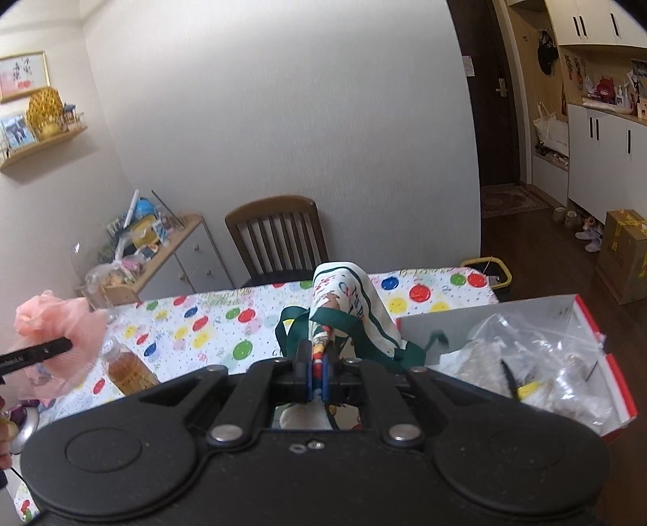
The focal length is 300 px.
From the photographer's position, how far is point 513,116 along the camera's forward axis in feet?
7.006

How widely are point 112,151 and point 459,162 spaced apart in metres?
1.637

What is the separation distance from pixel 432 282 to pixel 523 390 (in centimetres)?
32.2

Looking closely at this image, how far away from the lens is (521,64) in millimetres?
1712

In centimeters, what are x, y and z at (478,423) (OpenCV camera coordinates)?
(3.7, 3.4, 5.6)

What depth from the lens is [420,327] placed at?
1.268 feet

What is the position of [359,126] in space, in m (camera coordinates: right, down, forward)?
(0.166, -0.596, 1.082)

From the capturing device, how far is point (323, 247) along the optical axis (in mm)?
1273

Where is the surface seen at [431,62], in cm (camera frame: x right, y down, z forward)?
(44.3, -83.3, 89.1)

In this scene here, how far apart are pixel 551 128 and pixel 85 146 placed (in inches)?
130.06

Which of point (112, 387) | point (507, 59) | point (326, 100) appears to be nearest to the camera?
point (112, 387)

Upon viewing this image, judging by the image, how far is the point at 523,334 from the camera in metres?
0.276

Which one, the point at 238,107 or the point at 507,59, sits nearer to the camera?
the point at 238,107

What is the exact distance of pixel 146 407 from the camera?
2.36 inches

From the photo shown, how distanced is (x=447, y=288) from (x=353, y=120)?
0.830m

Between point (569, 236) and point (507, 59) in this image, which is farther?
point (507, 59)

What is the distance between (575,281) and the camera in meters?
1.322

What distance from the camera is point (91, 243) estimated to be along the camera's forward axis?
982mm

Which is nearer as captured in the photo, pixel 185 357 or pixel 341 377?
pixel 341 377

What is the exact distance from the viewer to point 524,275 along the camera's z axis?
1.533 metres

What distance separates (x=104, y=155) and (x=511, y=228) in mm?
2678

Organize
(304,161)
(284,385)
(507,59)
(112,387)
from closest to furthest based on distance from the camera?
(284,385), (112,387), (304,161), (507,59)

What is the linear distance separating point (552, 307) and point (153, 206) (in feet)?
5.009
